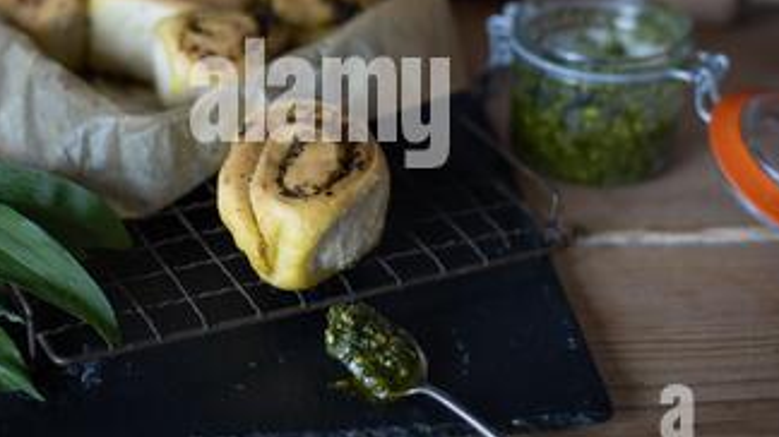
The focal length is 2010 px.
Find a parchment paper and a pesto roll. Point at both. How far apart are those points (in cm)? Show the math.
Parchment paper: at (131, 111), depth: about 87.5 cm
Pesto roll: at (304, 195), depth: about 80.7 cm
Difference in the image plane: about 8.3 cm
Depth difference = 87.5 - 80.7 = 6.8 cm
Total distance = sqrt(difference in the image plane^2 + depth difference^2) = sqrt(8.3^2 + 6.8^2) = 10.7 cm
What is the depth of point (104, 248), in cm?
84.6
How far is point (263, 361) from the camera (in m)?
0.805
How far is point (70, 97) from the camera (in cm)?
85.9
